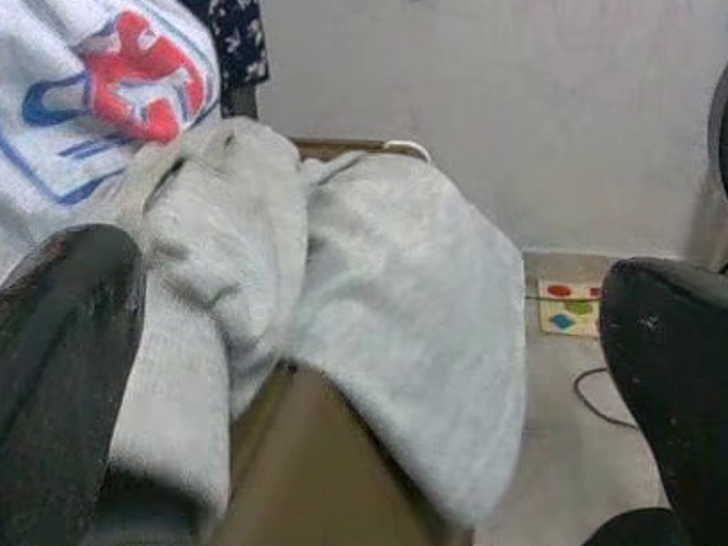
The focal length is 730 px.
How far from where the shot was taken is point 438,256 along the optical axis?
0.32 meters

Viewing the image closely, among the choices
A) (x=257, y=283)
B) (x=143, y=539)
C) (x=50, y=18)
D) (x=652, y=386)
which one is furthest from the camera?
(x=50, y=18)

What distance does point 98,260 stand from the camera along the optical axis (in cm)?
8.7

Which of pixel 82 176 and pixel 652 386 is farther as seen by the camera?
pixel 82 176

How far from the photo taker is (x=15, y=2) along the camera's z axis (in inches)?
10.61

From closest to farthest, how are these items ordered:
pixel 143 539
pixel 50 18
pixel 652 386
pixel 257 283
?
1. pixel 652 386
2. pixel 143 539
3. pixel 257 283
4. pixel 50 18

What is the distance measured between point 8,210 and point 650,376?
22.7cm

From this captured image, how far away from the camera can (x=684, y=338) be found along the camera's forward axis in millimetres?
86

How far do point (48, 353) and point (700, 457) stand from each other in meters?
0.07

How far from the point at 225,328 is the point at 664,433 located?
142 mm

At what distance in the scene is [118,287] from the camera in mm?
90

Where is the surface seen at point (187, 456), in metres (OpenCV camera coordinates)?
(-0.043, 0.045, 0.179)

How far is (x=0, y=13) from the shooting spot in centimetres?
26.4

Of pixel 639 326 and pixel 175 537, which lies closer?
pixel 639 326

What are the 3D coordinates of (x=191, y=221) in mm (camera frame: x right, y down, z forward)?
(-53, -16, 219)

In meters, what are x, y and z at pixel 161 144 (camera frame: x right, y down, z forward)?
(-0.089, -0.056, 0.310)

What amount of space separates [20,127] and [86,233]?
20.5 cm

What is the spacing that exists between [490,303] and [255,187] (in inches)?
5.06

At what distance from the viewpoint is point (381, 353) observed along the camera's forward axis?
0.27m

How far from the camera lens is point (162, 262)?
0.20m

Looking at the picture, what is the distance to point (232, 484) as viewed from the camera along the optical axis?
0.21 metres

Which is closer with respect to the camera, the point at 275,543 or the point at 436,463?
the point at 275,543

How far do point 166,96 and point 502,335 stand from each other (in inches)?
7.58
